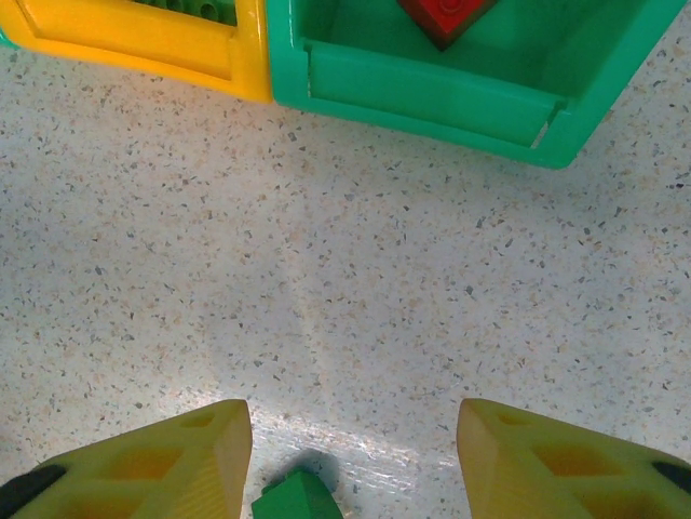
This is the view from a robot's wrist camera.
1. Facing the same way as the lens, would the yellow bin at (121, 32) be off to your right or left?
left
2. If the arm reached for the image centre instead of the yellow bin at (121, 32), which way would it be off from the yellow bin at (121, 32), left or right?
right
